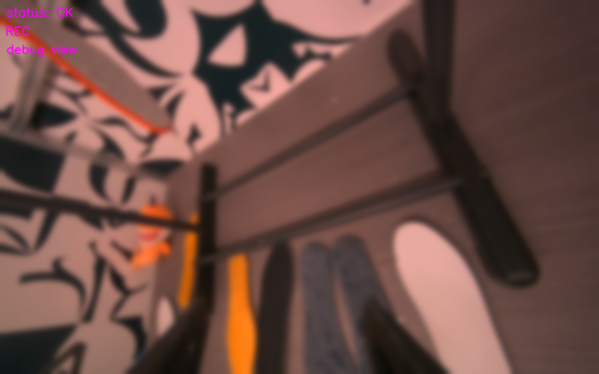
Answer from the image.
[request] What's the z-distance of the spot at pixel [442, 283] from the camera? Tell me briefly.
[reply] It's about 25.8 cm away.
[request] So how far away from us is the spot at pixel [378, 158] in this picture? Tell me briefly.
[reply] I'd estimate 35.5 cm.
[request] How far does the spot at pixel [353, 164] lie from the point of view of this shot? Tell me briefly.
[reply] It's 37.9 cm away.
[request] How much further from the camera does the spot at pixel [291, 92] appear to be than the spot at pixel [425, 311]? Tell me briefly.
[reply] The gap is 27.0 cm.
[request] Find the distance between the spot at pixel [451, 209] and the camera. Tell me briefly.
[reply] Maybe 27.7 cm.
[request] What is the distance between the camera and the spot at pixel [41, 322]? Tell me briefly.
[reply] 53.4 cm or so.
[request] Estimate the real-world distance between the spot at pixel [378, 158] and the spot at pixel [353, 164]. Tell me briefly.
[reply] Straight line: 4.2 cm.
